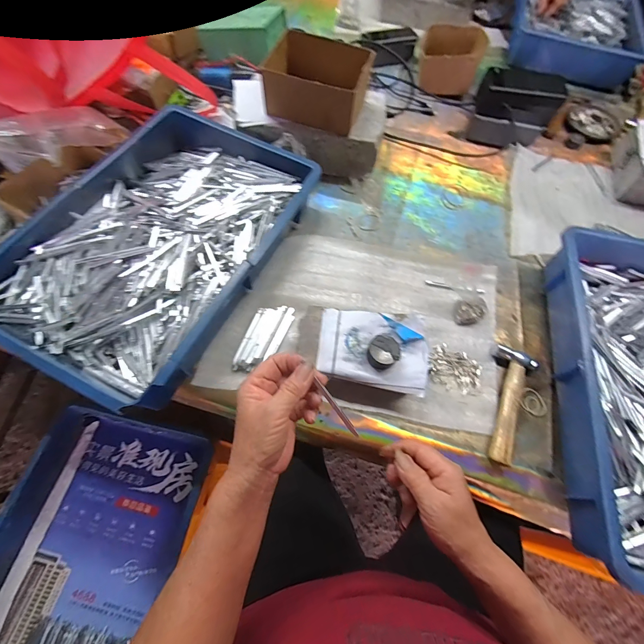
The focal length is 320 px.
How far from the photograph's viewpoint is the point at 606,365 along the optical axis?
409 mm

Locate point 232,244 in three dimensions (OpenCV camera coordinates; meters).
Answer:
(-0.129, -0.111, 0.458)

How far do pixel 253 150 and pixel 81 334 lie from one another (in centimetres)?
36.9

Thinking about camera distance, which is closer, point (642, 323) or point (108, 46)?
point (642, 323)

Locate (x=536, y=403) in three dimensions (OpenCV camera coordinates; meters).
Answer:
(0.288, 0.109, 0.429)

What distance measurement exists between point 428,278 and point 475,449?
0.252 meters

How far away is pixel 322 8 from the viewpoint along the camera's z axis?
2.741 ft

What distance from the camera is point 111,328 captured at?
39.5 cm

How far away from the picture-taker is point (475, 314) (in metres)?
0.465

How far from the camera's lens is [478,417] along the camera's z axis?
1.366 ft

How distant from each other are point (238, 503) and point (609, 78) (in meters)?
1.093

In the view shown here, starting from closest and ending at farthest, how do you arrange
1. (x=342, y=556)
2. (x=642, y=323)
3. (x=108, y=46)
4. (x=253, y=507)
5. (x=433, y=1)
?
(x=253, y=507)
(x=342, y=556)
(x=642, y=323)
(x=108, y=46)
(x=433, y=1)

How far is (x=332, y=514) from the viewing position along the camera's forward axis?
0.430 m

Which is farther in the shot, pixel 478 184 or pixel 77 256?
pixel 478 184

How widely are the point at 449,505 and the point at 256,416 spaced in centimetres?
18.6

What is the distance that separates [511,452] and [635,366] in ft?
0.665

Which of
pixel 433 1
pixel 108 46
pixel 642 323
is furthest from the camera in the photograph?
pixel 433 1

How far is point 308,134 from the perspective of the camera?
51.5cm

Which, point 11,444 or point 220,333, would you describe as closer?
point 220,333

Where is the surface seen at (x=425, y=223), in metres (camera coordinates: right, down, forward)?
(0.179, -0.170, 0.551)

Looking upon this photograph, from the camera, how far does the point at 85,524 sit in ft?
1.803

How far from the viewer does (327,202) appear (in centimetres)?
56.0

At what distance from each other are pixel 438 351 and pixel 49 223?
0.554 metres
